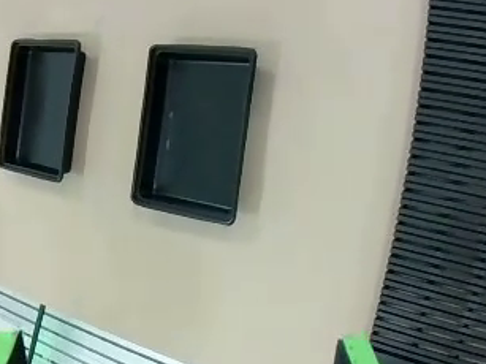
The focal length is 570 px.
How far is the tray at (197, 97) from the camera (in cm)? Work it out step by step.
Physical size ≈ 18.9 cm
Edges: (181, 215), (204, 47)
Size in pixels = √((204 - 181)² + (215 - 47)²) = 170 px
Depth = focal length · physical size / size in pixels = 570 · 18.9 / 170 = 63.4 cm
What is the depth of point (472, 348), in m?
0.462
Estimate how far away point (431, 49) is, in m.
0.477
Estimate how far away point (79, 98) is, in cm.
75.5
